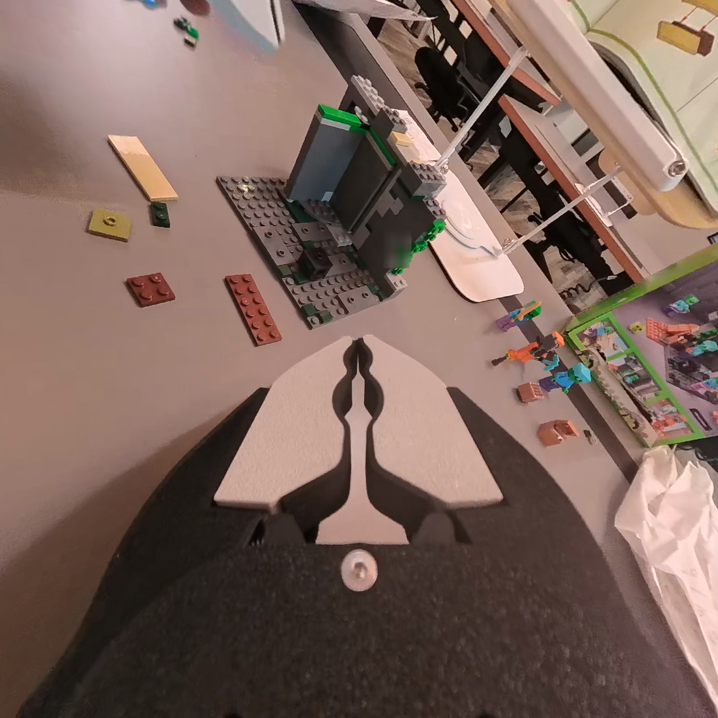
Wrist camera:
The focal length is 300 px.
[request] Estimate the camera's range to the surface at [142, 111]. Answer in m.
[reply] 0.204 metres
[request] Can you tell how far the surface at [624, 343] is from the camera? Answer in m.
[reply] 0.382 metres
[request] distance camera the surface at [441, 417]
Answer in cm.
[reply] 8.5 centimetres
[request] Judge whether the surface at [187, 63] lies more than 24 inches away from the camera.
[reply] No
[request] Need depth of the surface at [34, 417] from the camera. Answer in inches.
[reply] 4.6 inches
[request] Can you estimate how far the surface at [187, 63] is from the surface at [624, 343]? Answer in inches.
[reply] 21.5 inches
